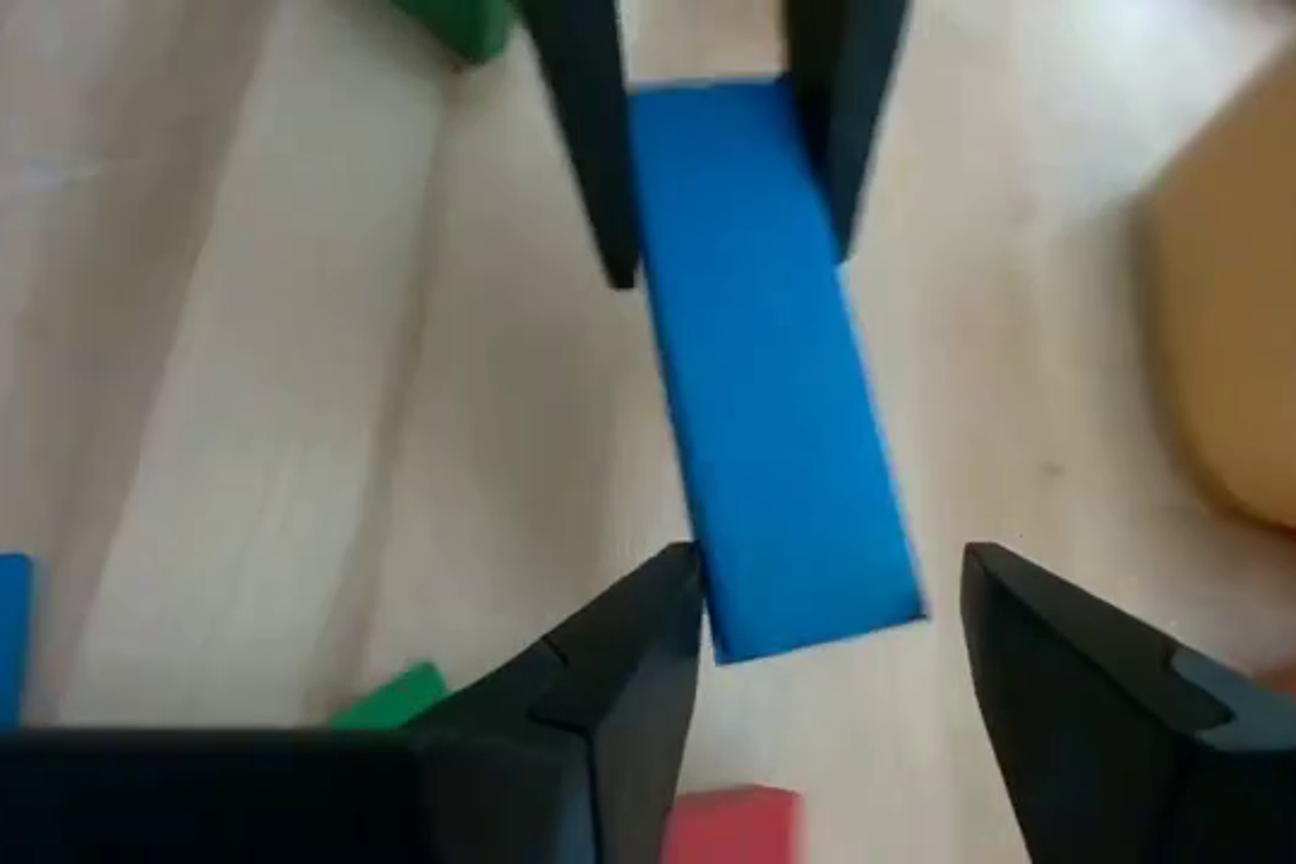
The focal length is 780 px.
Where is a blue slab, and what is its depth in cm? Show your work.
Position in the image: (783, 464)
Edge pixels: (667, 381), (854, 342)
Apparent size = √((854 - 667)² + (381 - 342)²) = 191 px
Actual size ≈ 2.8 cm
Depth = focal length × actual size / apparent size = 780 × 2.8 / 191 = 11.4 cm
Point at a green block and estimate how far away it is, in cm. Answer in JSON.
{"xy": [474, 39], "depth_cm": 20.7}
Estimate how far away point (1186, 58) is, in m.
0.36
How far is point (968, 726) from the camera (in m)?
0.20
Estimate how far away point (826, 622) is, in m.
0.10
